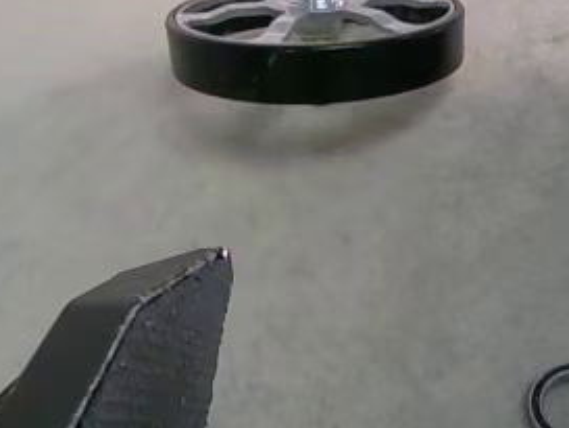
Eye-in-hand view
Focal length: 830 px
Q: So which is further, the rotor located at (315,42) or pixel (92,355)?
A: the rotor located at (315,42)
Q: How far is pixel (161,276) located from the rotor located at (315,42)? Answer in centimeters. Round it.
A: roughly 12 centimeters
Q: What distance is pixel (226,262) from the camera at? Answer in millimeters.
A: roughly 105 millimeters
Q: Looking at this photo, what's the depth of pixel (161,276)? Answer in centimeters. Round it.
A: roughly 9 centimeters
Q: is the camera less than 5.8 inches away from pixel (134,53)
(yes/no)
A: no
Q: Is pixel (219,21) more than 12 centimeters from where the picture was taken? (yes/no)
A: yes
